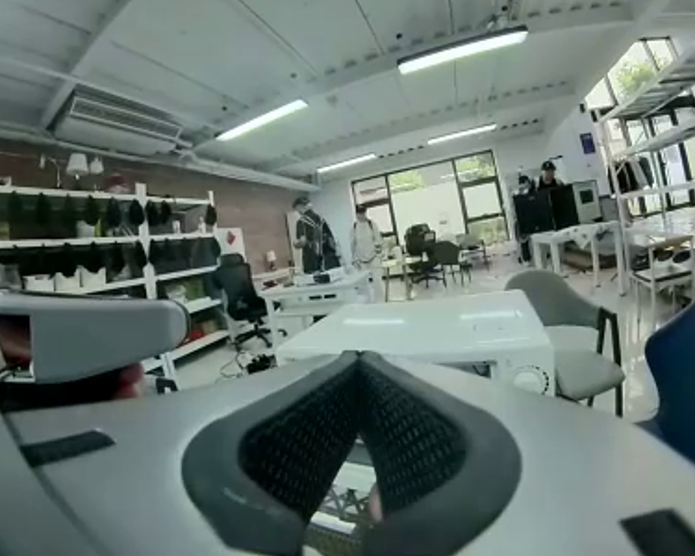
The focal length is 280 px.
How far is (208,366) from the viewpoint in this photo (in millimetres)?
2945

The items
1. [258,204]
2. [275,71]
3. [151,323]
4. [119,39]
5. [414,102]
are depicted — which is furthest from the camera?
[258,204]

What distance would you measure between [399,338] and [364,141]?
15.032 feet

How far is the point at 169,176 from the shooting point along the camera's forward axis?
11.102 feet

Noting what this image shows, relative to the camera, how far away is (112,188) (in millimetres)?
2259

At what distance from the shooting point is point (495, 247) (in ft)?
14.43

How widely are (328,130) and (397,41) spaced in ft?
7.31

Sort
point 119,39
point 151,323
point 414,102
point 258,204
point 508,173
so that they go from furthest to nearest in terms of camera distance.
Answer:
point 258,204 → point 508,173 → point 414,102 → point 119,39 → point 151,323

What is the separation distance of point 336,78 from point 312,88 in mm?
305

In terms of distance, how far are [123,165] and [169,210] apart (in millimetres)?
1016

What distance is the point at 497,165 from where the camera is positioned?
13.846ft

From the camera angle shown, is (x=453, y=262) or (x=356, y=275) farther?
(x=453, y=262)

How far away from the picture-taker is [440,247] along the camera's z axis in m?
4.45

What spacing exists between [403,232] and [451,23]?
3.37 meters

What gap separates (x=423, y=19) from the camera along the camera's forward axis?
177.7 cm

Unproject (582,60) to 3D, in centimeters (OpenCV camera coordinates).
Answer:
(325.3, -277.1, 231.2)

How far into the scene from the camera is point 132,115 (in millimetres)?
2249

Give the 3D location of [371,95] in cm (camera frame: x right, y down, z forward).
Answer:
(31.2, -239.8, 316.7)

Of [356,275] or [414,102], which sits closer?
[356,275]

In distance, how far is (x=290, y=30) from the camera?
5.852ft

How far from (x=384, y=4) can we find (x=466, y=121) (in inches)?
111.59

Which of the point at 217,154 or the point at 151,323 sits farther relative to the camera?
the point at 217,154

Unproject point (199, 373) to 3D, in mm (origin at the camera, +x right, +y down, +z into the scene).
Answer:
(-1531, 1042, 2786)
